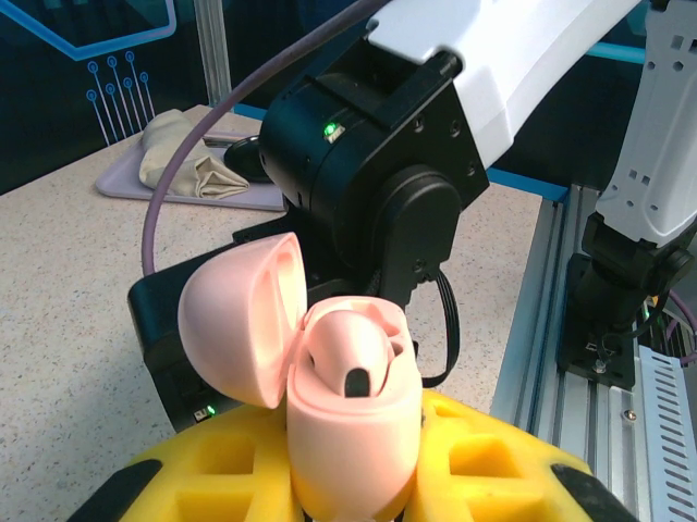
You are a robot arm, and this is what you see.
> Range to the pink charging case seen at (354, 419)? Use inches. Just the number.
2.1
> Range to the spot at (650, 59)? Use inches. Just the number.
10.9
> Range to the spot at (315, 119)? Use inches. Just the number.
6.0
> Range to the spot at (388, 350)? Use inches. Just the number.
2.6
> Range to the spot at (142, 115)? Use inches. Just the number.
30.6
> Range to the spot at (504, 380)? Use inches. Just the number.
16.4
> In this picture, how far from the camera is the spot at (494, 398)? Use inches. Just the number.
15.7
